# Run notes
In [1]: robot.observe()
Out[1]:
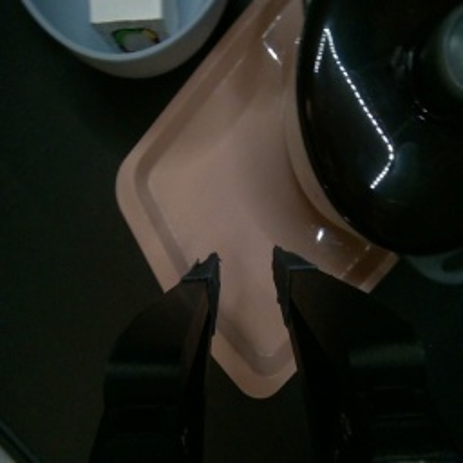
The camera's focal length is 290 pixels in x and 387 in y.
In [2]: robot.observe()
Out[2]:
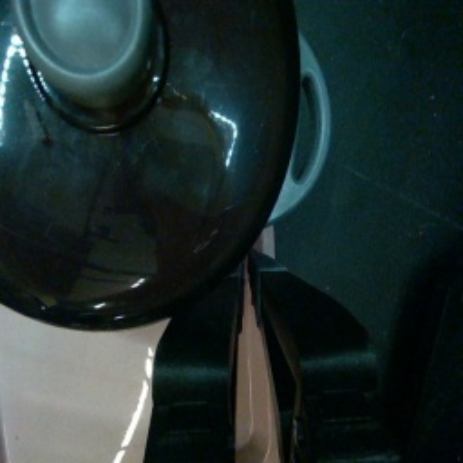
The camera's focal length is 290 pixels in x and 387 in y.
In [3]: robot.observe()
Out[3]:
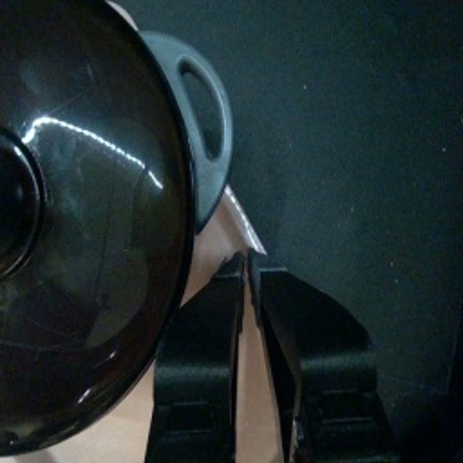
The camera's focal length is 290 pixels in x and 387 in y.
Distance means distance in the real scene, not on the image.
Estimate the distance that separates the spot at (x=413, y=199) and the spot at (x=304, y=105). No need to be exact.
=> In the real scene, the spot at (x=413, y=199) and the spot at (x=304, y=105) are separated by 74 mm, point to point.
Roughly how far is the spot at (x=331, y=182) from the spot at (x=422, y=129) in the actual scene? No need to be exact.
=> The segment joining the spot at (x=331, y=182) and the spot at (x=422, y=129) has a length of 57 mm.
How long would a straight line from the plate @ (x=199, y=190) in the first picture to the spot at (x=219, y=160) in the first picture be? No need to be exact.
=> In the real scene, the plate @ (x=199, y=190) in the first picture and the spot at (x=219, y=160) in the first picture are separated by 24 mm, point to point.
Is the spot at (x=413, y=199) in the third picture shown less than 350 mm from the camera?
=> yep
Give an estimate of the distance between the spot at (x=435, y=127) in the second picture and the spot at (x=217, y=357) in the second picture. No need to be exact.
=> The direct distance between the spot at (x=435, y=127) in the second picture and the spot at (x=217, y=357) in the second picture works out to 176 mm.
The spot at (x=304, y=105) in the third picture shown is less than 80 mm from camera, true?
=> nope
